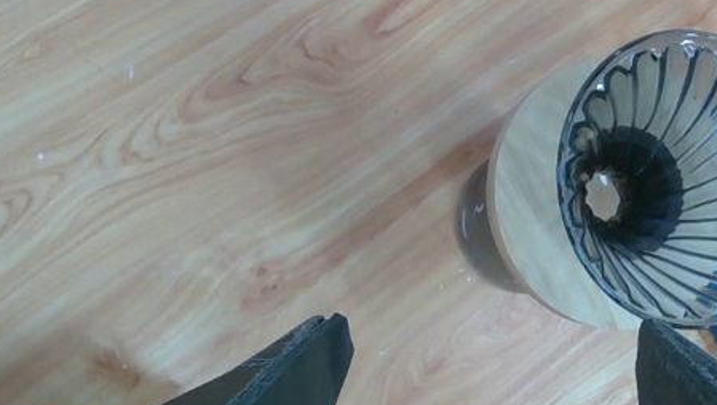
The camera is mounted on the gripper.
(1) Depth ordering question: pixel (596, 319) in front of pixel (155, 340) relative to the camera?
Solution: Yes
(2) Which is nearer to the camera, would you say: pixel (626, 193) or pixel (126, 292)?
Solution: Should be pixel (626, 193).
(3) How far is pixel (304, 241) away from pixel (372, 182), in centimeters?
Solution: That's roughly 5.3cm.
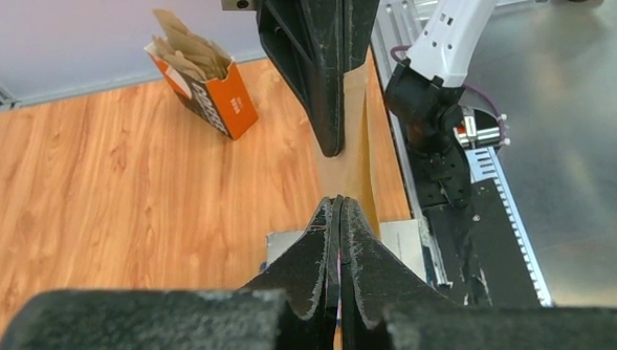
(4) Depth ordering question: pixel (449, 66) in front of pixel (337, 56) relative to the camera?
Solution: No
(5) How far is pixel (449, 66) away from pixel (337, 56), in centimeters?
Solution: That's roughly 33.8cm.
